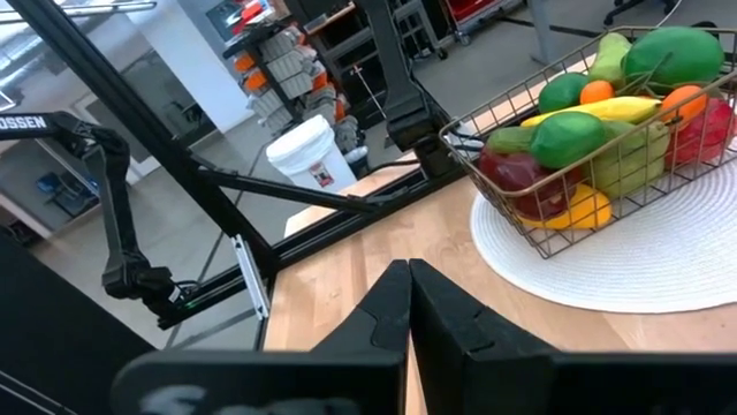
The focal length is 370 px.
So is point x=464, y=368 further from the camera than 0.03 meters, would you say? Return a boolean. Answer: true
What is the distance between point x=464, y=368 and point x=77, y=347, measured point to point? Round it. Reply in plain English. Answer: The actual distance between point x=464, y=368 and point x=77, y=347 is close to 2.5 meters.
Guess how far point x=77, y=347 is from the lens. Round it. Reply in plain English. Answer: The range from the camera to point x=77, y=347 is 1.9 meters.
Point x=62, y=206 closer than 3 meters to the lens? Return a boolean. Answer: false
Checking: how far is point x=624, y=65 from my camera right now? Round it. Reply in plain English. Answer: The camera depth at point x=624, y=65 is 0.4 meters.
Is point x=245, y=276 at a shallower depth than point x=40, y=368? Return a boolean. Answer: true
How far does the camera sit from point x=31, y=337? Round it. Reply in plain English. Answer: Point x=31, y=337 is at a depth of 1.8 meters.
